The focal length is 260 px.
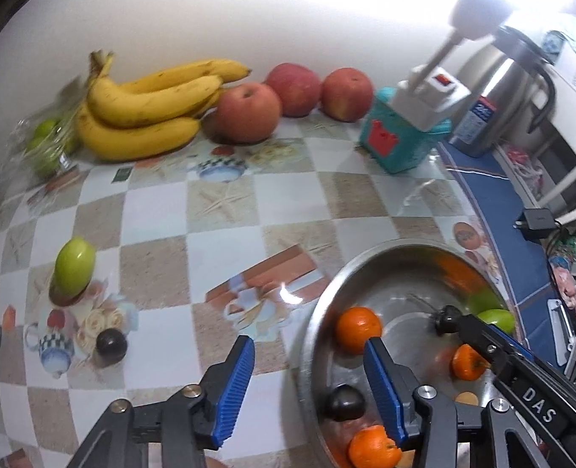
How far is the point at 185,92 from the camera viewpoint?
9.23 inches

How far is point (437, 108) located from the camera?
0.646 feet

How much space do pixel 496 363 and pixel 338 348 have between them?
119 millimetres

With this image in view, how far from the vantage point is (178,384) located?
0.517ft

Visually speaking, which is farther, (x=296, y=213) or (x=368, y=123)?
(x=368, y=123)

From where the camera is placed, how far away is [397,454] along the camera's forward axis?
11.9cm

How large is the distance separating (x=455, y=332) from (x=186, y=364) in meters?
0.24

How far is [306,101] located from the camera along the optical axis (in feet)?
0.99

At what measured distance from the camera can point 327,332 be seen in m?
0.17

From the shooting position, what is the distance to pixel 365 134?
0.991 feet

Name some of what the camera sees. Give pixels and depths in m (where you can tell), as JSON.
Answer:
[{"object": "teal box", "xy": [400, 138], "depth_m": 0.259}, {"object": "dark round fruit", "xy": [347, 402], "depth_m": 0.148}, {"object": "green fruit", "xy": [74, 266]}, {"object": "steel bowl", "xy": [331, 290], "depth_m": 0.178}]

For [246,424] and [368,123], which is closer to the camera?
[246,424]

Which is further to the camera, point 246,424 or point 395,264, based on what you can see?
point 395,264

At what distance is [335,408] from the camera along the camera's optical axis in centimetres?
14.8

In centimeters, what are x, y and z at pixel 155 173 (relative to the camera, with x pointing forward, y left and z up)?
(24.8, 14.1, 6.9)

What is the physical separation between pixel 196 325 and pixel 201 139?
0.702ft

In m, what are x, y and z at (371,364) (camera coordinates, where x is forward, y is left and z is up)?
(0.093, -0.034, -0.053)

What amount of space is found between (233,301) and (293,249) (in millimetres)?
68
